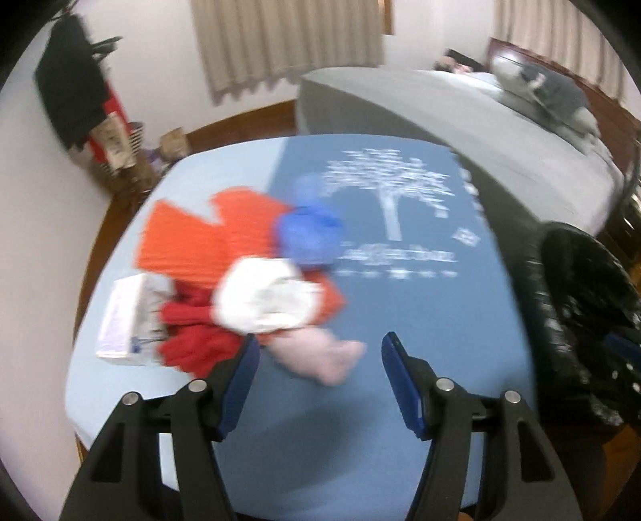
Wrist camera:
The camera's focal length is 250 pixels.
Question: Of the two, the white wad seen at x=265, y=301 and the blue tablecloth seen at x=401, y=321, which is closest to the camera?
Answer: The white wad

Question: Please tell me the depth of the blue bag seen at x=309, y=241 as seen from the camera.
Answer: Around 8.0 inches

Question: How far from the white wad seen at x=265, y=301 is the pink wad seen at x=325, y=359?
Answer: Around 2.3 inches

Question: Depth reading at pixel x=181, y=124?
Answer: Around 60.5 inches

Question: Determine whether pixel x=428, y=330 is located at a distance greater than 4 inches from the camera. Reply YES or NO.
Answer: YES

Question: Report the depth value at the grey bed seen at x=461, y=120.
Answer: Around 24.5 inches

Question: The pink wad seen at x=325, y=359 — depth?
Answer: Around 6.5 inches

